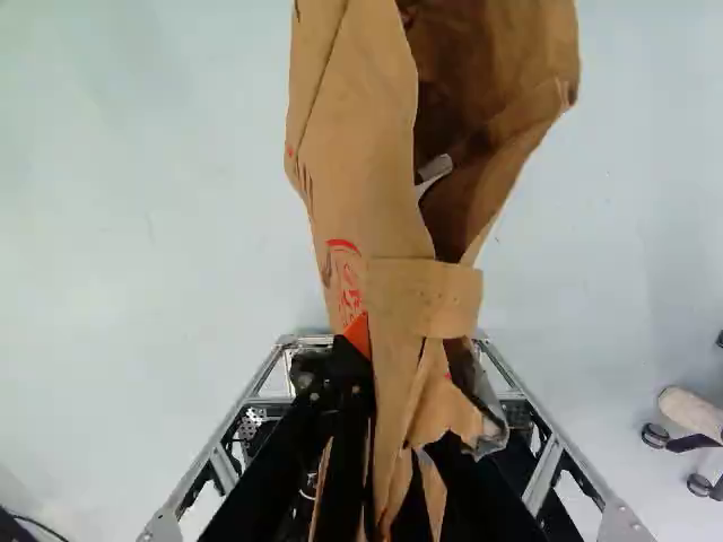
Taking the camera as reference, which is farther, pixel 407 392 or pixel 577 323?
pixel 577 323

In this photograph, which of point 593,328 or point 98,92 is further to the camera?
point 593,328

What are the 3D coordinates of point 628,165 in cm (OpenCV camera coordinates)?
(66.1, -30.1, 67.7)

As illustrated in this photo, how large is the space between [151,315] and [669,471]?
1.908m

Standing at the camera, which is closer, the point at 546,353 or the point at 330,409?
the point at 330,409

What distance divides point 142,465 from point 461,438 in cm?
136.4

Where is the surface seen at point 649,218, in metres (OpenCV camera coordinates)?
(0.754, -0.173, 0.715)

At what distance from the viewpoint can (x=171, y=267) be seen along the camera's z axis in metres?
0.753

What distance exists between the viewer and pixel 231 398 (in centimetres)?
86.8

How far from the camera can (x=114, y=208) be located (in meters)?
0.710

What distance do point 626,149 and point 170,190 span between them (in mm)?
1184

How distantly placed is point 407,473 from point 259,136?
0.769 m

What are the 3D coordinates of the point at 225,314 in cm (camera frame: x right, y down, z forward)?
(-43.5, 9.7, 79.0)

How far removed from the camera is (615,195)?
69.7cm

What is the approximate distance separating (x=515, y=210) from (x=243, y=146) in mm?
717

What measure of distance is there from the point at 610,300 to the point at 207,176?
1175 millimetres

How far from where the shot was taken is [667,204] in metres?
0.705

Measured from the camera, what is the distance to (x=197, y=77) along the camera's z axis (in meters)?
0.625

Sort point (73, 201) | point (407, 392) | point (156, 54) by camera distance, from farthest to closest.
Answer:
point (73, 201), point (156, 54), point (407, 392)

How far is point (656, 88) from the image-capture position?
626mm

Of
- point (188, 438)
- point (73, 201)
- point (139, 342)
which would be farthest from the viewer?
point (188, 438)

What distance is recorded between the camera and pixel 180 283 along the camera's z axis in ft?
2.515

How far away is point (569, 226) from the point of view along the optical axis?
0.717 metres
